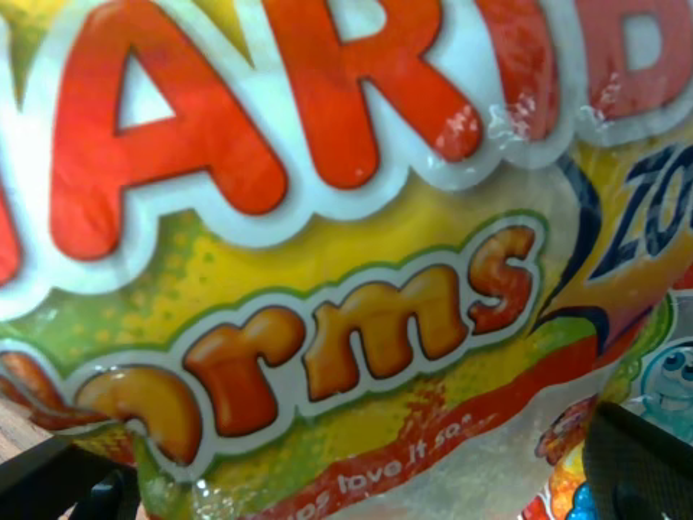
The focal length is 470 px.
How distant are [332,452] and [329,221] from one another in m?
0.035

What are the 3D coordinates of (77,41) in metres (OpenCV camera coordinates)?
(-0.027, -0.022, 0.048)

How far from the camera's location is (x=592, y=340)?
2.85 inches

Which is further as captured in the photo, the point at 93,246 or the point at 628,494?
the point at 628,494

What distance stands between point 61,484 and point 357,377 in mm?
48

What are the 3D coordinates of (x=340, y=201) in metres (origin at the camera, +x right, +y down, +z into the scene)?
(-0.001, -0.007, 0.052)

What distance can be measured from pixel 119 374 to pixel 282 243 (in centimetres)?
2.5

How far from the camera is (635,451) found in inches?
2.98

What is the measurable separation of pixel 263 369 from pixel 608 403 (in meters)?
0.069

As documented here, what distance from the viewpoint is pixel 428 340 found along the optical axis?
0.202 feet

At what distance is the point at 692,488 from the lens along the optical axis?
0.206 feet

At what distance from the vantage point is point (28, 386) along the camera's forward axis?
0.056m

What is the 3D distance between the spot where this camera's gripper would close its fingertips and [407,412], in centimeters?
3.2

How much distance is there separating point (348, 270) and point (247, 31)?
0.091 ft

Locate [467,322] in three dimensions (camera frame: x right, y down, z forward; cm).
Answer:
(1.6, 0.8, 6.2)

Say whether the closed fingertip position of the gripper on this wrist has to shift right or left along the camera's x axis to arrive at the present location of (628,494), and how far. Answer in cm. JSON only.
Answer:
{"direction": "right", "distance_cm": 4.6}

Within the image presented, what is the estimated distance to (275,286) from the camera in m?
0.054

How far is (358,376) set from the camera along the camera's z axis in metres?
0.062

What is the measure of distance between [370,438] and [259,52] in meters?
0.052

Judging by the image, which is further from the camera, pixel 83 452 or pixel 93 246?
pixel 83 452

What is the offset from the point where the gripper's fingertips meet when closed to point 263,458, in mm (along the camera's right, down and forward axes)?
(-14, -7, -31)

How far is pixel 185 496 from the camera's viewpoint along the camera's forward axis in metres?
0.065

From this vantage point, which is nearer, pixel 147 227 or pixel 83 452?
pixel 147 227

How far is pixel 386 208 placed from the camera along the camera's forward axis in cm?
5.3
